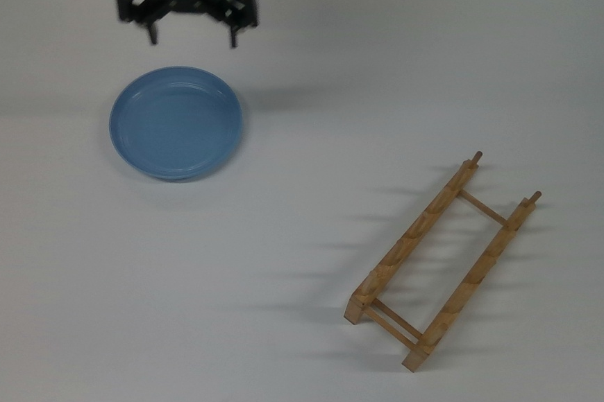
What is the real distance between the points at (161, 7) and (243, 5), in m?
0.087
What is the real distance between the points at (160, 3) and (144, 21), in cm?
4.0
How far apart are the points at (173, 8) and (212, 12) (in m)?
0.041
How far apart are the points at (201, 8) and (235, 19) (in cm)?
4.8
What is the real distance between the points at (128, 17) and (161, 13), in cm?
4.1
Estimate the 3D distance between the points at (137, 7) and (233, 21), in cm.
10.9
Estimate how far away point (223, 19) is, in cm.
67.4
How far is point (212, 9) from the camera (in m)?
0.660
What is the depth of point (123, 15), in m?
0.674
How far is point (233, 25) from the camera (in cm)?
69.1
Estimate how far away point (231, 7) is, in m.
0.692
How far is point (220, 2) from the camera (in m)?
0.679
